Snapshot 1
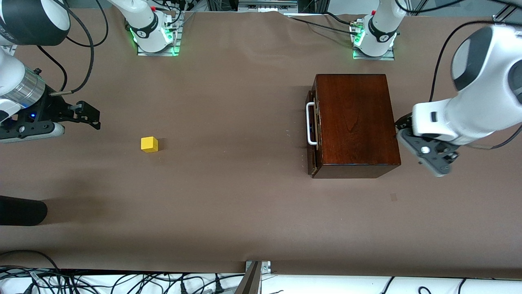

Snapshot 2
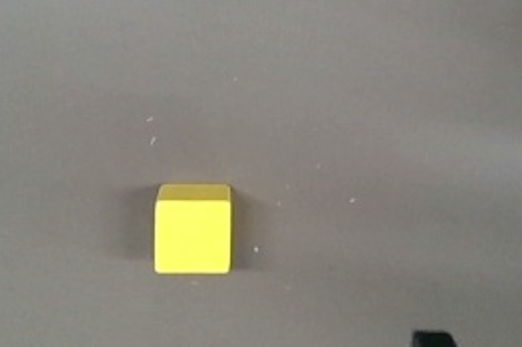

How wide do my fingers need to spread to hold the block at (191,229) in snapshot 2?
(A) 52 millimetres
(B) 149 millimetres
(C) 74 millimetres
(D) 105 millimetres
A
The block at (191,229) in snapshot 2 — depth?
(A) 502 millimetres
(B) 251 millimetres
A
